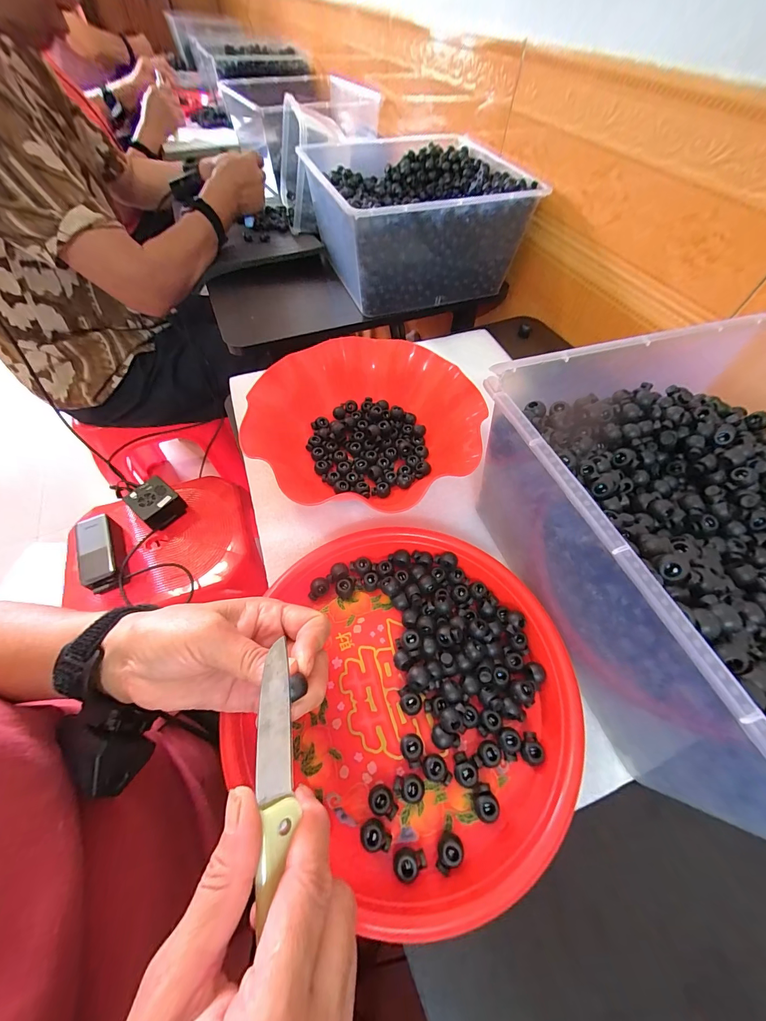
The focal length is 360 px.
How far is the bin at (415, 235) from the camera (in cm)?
59.5
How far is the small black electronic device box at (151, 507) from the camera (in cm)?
67.9
